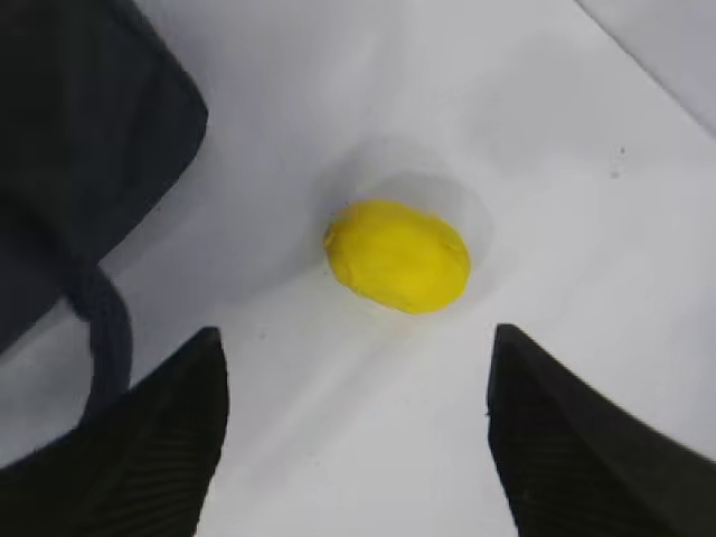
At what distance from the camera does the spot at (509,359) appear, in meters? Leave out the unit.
0.105
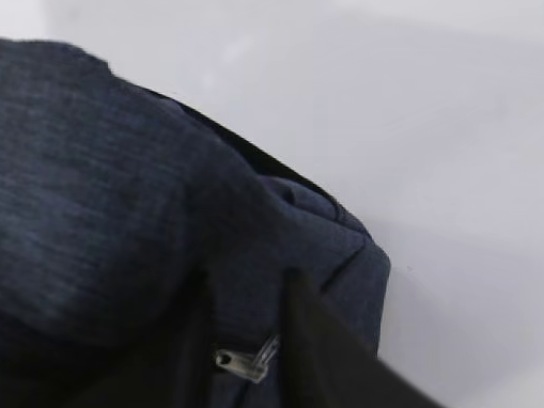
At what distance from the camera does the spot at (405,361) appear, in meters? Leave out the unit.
0.241
